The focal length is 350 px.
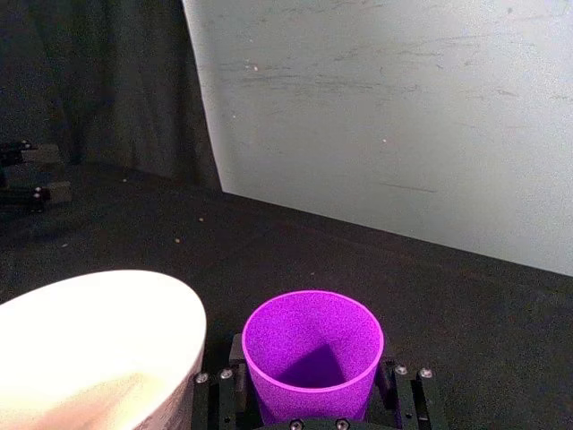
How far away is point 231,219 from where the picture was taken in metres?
0.469

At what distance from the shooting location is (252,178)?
0.963 m

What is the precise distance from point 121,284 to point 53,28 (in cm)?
74.9

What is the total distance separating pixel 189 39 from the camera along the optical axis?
31.93 inches

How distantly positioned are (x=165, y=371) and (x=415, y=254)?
0.270 m

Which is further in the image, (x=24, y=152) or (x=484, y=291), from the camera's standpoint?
(x=24, y=152)

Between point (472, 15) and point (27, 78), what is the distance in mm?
835

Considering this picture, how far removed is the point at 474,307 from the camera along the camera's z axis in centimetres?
30.2

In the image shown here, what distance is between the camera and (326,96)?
0.738m

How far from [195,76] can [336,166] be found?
1.309 feet

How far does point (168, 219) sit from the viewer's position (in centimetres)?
48.2

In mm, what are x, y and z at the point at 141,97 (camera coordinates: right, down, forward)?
(-350, -287, 852)

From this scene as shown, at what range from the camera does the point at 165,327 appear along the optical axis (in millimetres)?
219

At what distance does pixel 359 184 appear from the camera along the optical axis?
2.525 ft

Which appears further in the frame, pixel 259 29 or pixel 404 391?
pixel 259 29

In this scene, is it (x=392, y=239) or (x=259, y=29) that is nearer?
(x=392, y=239)

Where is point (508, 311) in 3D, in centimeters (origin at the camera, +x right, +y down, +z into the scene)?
(18.7, 8.1, 29.4)

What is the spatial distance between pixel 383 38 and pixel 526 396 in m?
0.594

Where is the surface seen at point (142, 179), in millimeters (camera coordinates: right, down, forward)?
(-269, -67, 661)

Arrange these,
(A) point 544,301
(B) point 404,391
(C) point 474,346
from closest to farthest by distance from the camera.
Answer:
(B) point 404,391
(C) point 474,346
(A) point 544,301

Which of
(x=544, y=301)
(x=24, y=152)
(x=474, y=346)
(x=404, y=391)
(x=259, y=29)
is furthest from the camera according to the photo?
(x=259, y=29)

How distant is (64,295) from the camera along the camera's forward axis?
0.704ft

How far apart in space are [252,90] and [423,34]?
404 mm
